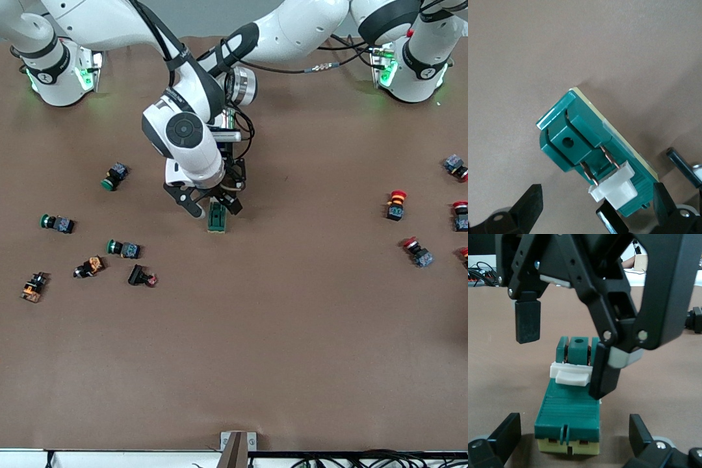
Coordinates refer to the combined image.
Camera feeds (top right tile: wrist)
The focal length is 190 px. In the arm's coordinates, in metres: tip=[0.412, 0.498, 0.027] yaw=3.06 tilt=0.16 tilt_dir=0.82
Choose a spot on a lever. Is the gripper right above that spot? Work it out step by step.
Lever: pixel (614, 190)
Spot straight below the gripper: (598, 186)
Gap right in the image ≈ 0.015 m
Gap up in the image ≈ 0.007 m (measured in the arm's xy plane; from this camera angle, the point appears below the landing spot)
Image right, in the arm's axes = (cos(yaw), sin(yaw)) = (cos(3.06), sin(3.06)) = (-0.997, 0.082)
Image up, in the arm's axes = (-sin(yaw), cos(yaw)) = (-0.082, -0.997)
Move = gap right × image right + gap up × image up = 0.015 × (-0.997, 0.082) + 0.007 × (-0.082, -0.997) = (-0.016, -0.006) m
Target = tip + move = (0.412, 0.498) + (-0.016, -0.006) = (0.396, 0.492) m
Distance to move = √((-0.016)² + (-0.006)²) = 0.017 m
Lined up (within 0.02 m)? 0.017 < 0.02, so yes
